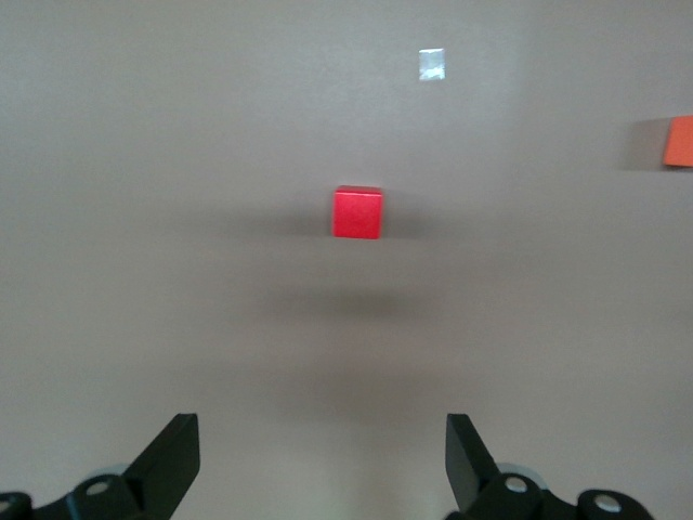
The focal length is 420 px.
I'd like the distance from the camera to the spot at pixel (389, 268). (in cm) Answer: That's 49.6 cm.
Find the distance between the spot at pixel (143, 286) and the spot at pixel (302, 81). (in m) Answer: It comes to 0.308 m.
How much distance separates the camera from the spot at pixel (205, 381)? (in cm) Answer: Depth: 54.9 cm.
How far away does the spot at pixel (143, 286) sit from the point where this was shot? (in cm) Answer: I'd estimate 51.4 cm.
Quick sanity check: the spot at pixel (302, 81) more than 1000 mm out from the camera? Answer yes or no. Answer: no
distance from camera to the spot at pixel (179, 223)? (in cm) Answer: I'd estimate 49.0 cm.
